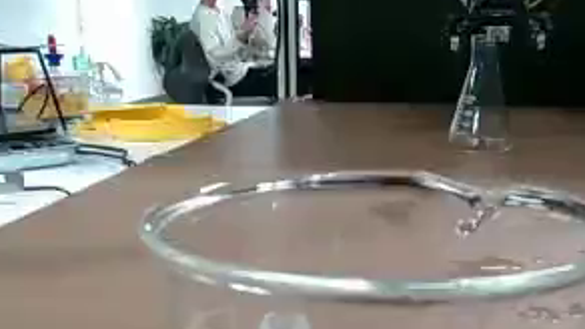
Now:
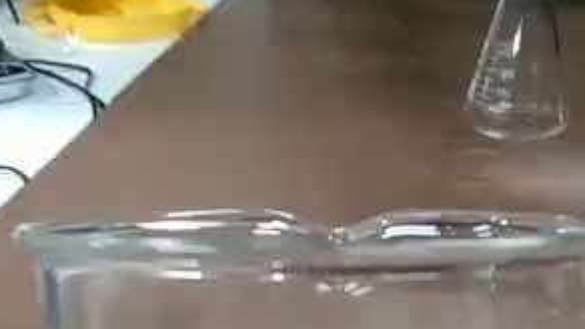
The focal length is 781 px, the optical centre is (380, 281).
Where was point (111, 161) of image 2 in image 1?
[141, 184]
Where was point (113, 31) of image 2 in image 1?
[145, 135]
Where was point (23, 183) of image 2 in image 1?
[68, 194]
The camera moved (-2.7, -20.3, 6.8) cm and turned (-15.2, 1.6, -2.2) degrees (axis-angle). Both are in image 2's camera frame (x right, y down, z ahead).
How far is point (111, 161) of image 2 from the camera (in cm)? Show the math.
Same point in image 1: (141, 184)
Lens distortion: small
Corrected for the turn = (141, 184) rotated by (15.2, -1.6, 2.2) degrees = (106, -52)
Shift in y = -52 - 161 = -213 px
Pixels from centre = -52 - 281 = -333 px
Depth = (focal length * move down - pixels from centre * move ahead) / shift = (781 * (-20.3) - (-333) * 6.8) / (-213) = (-15854.3 - (-2264.4)) / (-213) = -13589.9 / (-213) = 63.8 cm
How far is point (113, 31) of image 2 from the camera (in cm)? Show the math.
Same point in image 1: (145, 135)
Lens distortion: small
Corrected for the turn = (145, 135) rotated by (15.2, -1.6, 2.2) degrees = (108, -110)
Shift in y = -110 - 31 = -141 px
Pixels from centre = -110 - 281 = -391 px
Depth = (focal length * move down - pixels from centre * move ahead) / shift = (781 * (-20.3) - (-391) * 6.8) / (-141) = (-15854.3 - (-2658.8)) / (-141) = -13195.5 / (-141) = 93.6 cm
